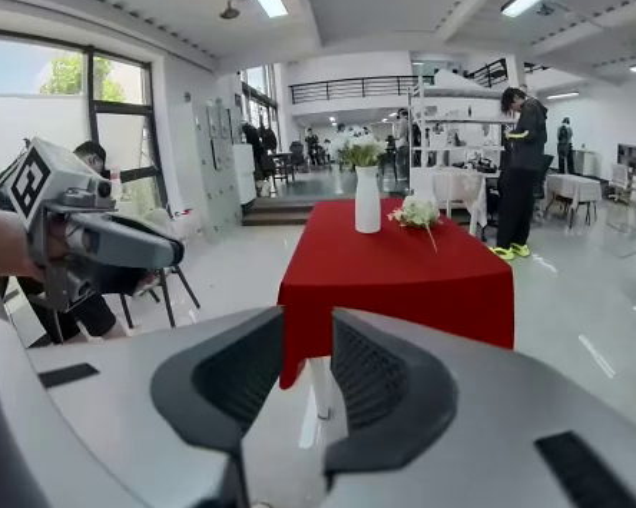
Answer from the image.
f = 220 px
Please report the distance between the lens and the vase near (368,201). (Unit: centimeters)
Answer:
72.8 centimeters.
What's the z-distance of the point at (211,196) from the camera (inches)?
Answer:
103.5 inches.
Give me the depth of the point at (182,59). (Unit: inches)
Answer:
78.4 inches.
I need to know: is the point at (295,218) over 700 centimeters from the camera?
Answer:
Nope.
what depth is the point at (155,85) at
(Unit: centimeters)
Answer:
186.5 centimeters.
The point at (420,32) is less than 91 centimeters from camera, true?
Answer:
Nope.
